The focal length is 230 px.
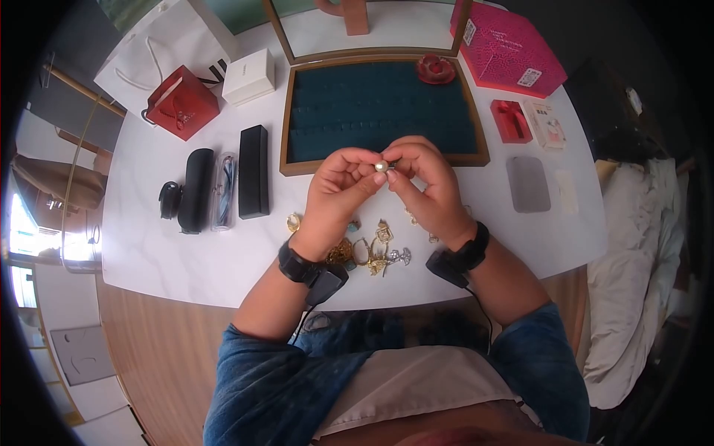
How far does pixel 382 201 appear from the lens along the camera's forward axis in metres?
0.366

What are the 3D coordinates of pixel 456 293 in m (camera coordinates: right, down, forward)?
(0.171, 0.121, 0.349)

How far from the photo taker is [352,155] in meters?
0.256

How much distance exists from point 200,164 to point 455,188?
0.458 m

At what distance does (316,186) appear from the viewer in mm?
269

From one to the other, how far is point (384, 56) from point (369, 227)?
346 mm

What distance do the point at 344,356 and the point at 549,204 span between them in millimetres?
427

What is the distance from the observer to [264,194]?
1.239 feet

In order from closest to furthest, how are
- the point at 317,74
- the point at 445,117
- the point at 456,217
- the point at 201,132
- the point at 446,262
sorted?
the point at 456,217
the point at 446,262
the point at 445,117
the point at 317,74
the point at 201,132

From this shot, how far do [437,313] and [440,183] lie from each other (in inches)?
11.94

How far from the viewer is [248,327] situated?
289mm

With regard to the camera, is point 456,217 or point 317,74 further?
point 317,74

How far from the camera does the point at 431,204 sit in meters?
0.251

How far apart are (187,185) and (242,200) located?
15.0cm

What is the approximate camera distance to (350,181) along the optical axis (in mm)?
296

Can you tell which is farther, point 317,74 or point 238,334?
point 317,74

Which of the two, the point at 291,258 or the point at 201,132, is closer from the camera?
the point at 291,258

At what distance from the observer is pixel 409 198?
0.255 metres

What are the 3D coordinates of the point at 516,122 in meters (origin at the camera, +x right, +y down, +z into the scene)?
(0.309, -0.192, 0.328)

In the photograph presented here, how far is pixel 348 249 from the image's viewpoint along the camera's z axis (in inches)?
13.77

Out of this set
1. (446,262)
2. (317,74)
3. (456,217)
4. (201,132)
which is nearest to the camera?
(456,217)

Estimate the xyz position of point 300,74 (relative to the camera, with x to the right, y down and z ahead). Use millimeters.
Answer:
(-115, -307, 392)

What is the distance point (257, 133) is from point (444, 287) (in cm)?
42.5
